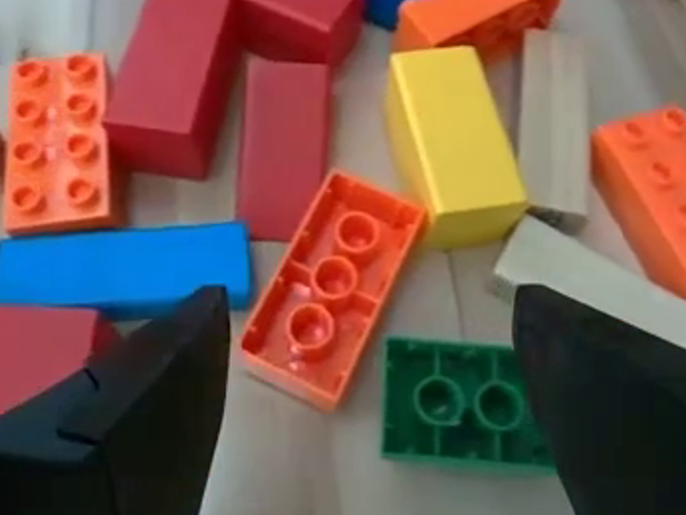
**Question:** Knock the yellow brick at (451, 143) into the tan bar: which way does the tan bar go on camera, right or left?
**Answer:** right

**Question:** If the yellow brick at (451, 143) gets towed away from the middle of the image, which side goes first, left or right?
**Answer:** right

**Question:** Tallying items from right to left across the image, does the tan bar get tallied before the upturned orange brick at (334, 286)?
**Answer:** yes

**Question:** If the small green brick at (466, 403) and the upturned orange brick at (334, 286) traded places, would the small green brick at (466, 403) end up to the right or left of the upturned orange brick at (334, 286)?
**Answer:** left

